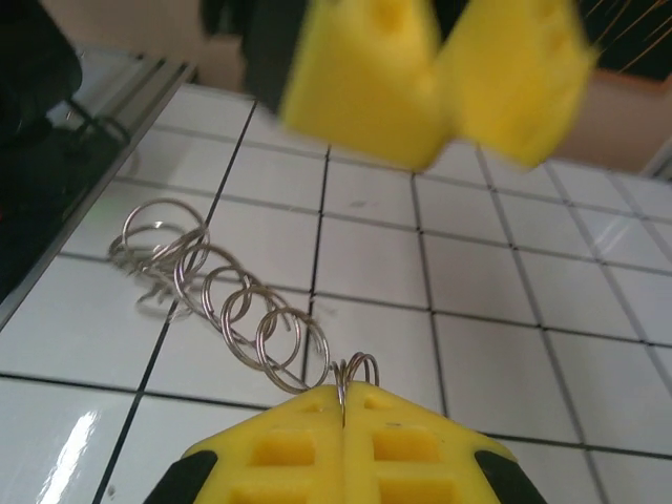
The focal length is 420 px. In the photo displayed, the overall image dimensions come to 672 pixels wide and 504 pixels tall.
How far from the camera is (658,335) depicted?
1.230 ft

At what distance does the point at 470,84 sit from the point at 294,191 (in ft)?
1.010

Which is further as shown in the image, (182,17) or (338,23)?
(182,17)

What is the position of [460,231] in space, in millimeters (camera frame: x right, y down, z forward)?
(128, -26, 426)

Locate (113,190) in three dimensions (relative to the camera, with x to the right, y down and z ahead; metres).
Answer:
(-0.201, -0.060, 0.374)

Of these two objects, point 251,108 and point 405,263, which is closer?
point 405,263

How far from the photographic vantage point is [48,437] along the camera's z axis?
229mm

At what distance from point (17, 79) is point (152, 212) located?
136 millimetres

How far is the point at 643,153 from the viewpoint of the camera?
630 millimetres

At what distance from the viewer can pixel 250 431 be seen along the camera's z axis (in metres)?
0.070

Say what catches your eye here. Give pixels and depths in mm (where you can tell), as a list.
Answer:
- white tiled table (494, 305): 363 mm
- keyring (226, 299)

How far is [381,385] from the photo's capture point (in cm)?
28.9

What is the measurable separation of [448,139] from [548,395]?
0.954 ft

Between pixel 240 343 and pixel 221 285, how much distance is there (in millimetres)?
56

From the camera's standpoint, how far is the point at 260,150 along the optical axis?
0.461 m

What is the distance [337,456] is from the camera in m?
0.063

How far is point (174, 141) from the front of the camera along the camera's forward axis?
17.46 inches
